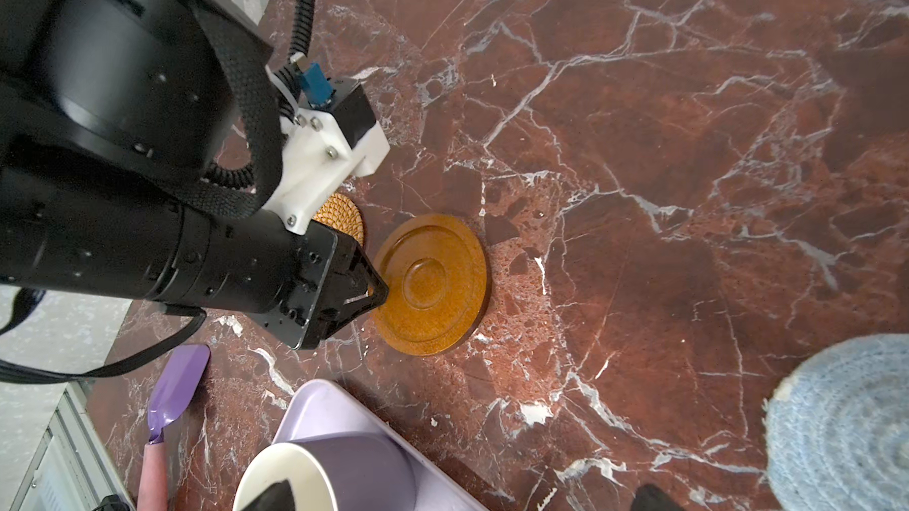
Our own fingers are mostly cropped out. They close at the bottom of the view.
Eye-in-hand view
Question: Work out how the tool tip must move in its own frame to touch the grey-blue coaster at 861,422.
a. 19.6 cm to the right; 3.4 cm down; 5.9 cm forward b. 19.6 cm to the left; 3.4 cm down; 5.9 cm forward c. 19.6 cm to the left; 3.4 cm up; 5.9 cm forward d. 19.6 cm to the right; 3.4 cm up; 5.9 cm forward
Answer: a. 19.6 cm to the right; 3.4 cm down; 5.9 cm forward

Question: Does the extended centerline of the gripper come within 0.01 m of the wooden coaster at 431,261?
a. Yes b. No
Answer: b. No

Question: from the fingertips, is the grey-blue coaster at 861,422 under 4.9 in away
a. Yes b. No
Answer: b. No

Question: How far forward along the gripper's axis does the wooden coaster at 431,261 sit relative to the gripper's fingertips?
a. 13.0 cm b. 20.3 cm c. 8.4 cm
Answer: b. 20.3 cm

